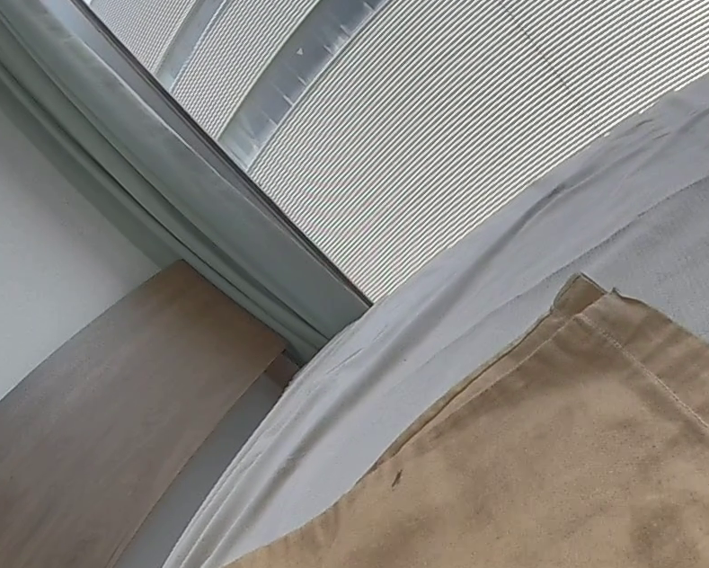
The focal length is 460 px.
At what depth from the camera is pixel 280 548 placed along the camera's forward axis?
24.9 cm

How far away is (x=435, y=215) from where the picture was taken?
1146mm

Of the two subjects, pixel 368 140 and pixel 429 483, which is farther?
pixel 368 140

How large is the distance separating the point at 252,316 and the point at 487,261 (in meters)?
0.981

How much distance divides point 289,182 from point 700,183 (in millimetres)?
1136

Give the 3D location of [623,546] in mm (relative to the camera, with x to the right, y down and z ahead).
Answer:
(59, 59, 83)

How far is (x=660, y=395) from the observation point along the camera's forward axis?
0.116 m

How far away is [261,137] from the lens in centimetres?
128.7

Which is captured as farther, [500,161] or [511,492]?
[500,161]

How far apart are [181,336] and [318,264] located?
38.5 cm

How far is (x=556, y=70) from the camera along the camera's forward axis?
3.011 feet

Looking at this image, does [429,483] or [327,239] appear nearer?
[429,483]

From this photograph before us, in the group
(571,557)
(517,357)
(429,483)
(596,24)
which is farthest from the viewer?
(596,24)

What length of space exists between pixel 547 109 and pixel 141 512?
3.803ft

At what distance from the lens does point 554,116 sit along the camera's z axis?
0.948m

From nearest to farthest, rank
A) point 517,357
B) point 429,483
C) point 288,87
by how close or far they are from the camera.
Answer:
point 429,483 < point 517,357 < point 288,87

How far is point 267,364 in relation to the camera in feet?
4.305

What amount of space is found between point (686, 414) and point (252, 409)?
1.213 m

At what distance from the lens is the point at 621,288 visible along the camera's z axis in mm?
206

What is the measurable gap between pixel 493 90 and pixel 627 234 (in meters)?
0.831

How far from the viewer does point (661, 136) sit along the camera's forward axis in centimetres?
43.3

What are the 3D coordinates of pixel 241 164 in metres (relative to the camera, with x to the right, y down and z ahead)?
(-0.307, -0.318, 1.348)

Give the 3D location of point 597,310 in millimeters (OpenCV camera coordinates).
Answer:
(101, 7, 183)
